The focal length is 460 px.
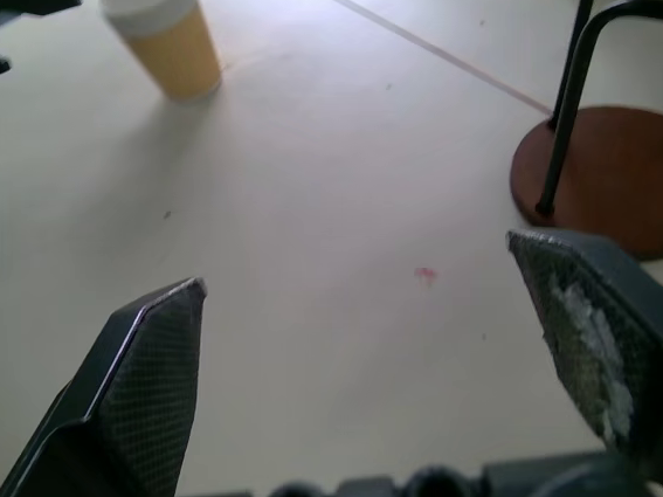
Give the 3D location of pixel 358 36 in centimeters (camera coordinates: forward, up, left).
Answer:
(37.6, 17.3, -2.2)

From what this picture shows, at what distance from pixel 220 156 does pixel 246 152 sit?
0.018 meters

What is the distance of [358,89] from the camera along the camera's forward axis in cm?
33.7

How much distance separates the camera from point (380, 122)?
31.3cm

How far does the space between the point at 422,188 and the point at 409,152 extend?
32 mm

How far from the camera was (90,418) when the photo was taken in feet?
0.190

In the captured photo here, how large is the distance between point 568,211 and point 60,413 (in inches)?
9.84

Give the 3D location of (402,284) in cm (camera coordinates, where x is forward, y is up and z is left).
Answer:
(23.8, -1.8, -3.6)

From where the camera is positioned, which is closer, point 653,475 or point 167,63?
point 653,475

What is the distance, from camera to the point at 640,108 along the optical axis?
0.289m

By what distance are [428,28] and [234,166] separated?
0.198 meters

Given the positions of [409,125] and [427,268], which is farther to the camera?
[409,125]

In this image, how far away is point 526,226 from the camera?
24.9 cm

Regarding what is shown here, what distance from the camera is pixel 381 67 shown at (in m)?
0.349

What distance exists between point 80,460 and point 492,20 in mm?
404

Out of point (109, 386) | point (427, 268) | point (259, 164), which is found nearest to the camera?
point (109, 386)

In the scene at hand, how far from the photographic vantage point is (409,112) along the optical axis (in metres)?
0.315

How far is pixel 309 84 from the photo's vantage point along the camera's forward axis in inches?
13.69

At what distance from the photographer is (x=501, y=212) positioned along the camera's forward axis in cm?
25.7

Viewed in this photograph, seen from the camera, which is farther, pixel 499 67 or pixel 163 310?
pixel 499 67

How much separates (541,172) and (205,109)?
23.9 cm

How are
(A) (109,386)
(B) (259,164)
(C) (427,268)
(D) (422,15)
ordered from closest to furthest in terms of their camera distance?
(A) (109,386) → (C) (427,268) → (B) (259,164) → (D) (422,15)

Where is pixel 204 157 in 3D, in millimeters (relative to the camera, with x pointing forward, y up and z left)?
(316, 63, 88)
